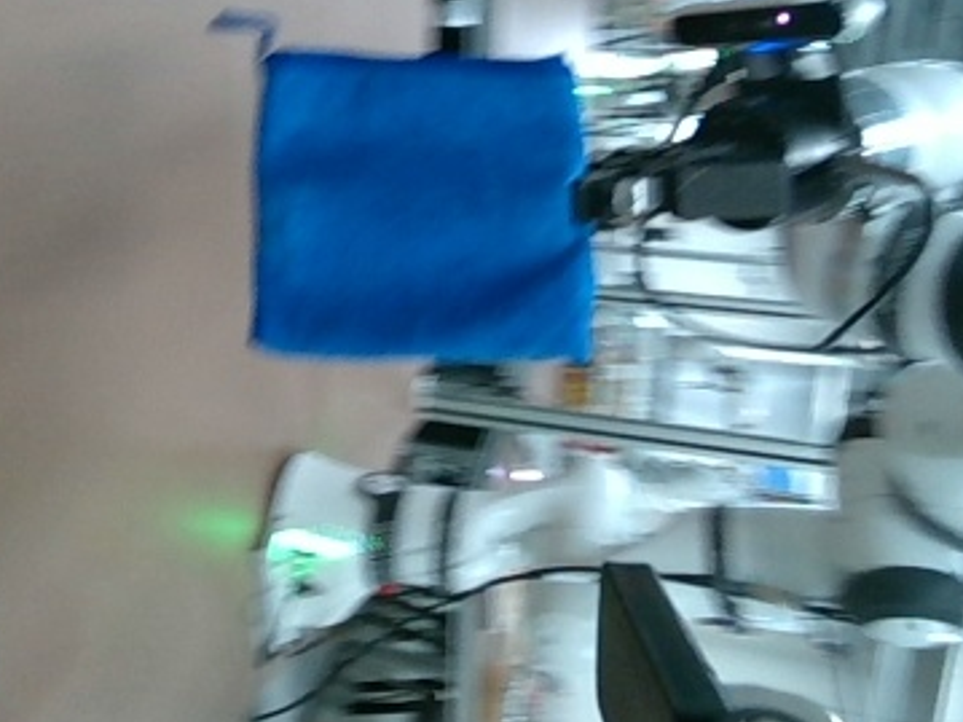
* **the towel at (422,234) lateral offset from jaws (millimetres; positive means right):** 42
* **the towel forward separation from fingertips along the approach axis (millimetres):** 357
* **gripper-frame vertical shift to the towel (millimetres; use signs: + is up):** 29
